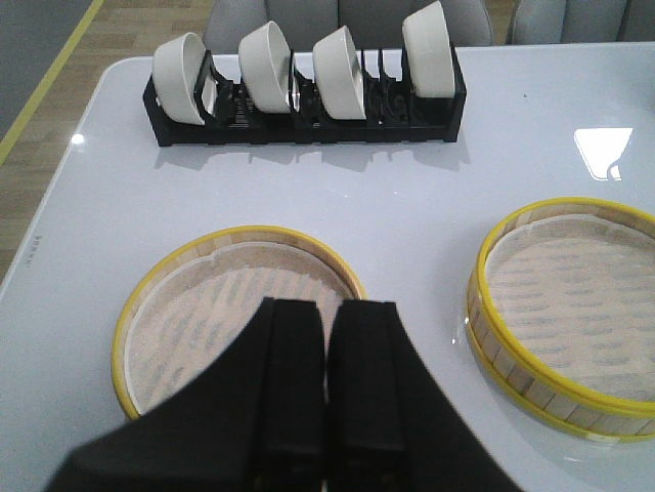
[request] What's the depth to pixel 422,226?
[reply] Close to 23.0 inches.
[request] For my depth test, please say which of pixel 136,269 and pixel 39,92 is the farther object.
[reply] Pixel 39,92 is deeper.
[request] Find which of pixel 192,353 and pixel 202,151 lies farther from the camera.
[reply] Pixel 202,151, I'd say.
[request] What distance separates pixel 186,87 from the camera?
[reply] Roughly 24.4 inches from the viewpoint.
